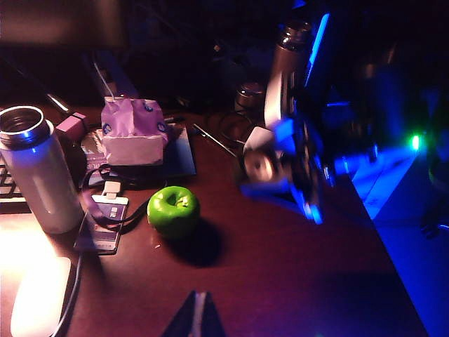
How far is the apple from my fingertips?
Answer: ~38.3 cm.
